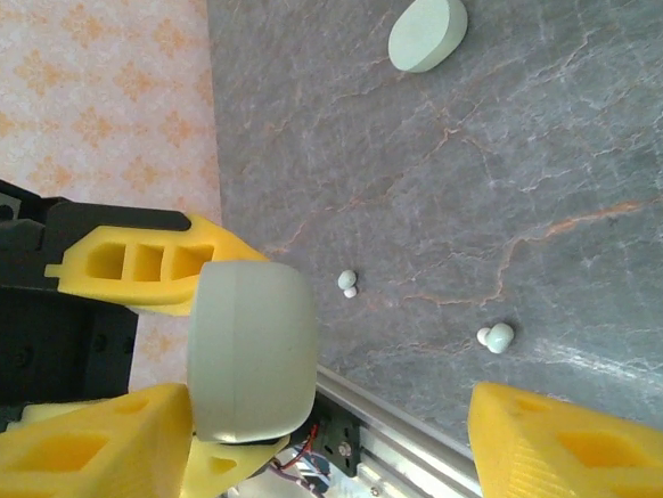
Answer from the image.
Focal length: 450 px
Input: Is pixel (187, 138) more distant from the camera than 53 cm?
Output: yes
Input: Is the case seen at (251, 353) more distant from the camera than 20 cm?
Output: no
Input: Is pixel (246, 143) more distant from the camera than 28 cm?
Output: yes
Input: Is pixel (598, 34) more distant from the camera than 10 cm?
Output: yes
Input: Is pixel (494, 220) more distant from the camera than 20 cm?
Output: yes
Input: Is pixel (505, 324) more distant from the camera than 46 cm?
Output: no
